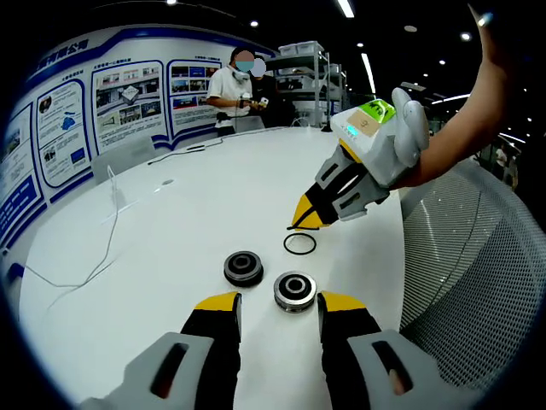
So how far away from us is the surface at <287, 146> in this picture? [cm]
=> 79.3 centimetres from the camera.
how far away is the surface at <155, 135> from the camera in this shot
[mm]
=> Somewhere near 1724 millimetres.
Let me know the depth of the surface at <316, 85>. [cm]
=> Its depth is about 190.5 centimetres.
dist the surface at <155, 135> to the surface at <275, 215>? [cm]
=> The distance is about 225.6 centimetres.
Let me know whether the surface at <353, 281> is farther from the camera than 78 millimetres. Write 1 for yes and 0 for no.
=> 1
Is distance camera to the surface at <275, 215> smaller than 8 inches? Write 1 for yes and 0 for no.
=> 0
